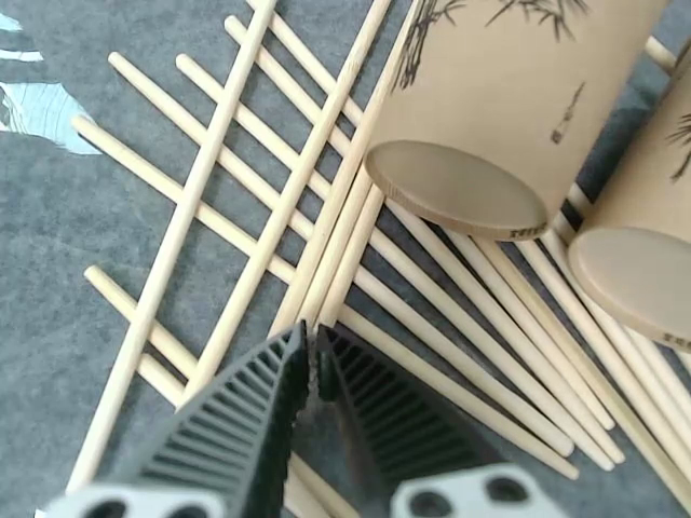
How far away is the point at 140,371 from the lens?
140 mm

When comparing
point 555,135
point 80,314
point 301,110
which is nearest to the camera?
point 555,135

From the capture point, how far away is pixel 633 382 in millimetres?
152

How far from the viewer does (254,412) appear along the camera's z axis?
0.311ft

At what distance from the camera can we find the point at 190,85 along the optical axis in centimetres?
16.6

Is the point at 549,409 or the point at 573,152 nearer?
the point at 573,152

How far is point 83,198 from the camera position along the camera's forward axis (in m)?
0.152

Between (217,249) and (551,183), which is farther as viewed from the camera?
(217,249)

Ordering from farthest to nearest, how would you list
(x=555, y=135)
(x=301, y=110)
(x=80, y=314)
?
(x=301, y=110)
(x=80, y=314)
(x=555, y=135)

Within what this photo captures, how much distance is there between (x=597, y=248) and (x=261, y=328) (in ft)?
0.332

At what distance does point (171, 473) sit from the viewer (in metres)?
0.079

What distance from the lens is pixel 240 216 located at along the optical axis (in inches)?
6.18

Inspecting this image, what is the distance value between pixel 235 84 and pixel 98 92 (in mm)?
45

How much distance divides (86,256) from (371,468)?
0.372 ft

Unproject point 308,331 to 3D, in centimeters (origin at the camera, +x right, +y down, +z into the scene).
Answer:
(-1.1, 2.2, 14.7)

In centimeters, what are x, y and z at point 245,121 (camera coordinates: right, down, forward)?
(-3.3, -4.6, 16.2)

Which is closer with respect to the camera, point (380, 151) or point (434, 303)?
point (380, 151)

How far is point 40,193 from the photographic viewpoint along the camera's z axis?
151 millimetres

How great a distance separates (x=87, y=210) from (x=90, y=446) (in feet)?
0.227

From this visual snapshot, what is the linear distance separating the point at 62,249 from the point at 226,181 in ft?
0.174

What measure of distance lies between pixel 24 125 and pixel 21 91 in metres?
0.013

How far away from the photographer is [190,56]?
16.8cm

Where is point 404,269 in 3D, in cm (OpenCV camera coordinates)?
(1.9, 0.3, 15.6)
